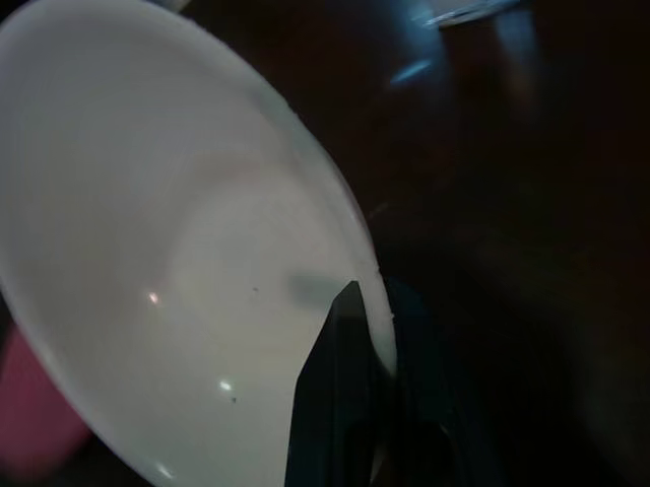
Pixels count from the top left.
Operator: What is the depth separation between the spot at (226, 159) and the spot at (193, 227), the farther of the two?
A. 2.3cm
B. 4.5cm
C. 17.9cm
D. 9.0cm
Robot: A
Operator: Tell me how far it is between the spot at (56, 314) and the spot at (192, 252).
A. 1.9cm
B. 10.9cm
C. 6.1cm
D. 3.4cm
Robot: C
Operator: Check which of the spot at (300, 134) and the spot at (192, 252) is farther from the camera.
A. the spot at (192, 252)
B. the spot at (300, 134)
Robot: A
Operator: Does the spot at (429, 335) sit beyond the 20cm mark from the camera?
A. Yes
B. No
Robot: B
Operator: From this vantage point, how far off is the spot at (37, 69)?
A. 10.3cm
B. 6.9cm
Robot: A
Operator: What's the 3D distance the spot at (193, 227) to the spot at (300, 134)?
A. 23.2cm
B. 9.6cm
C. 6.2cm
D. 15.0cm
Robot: B
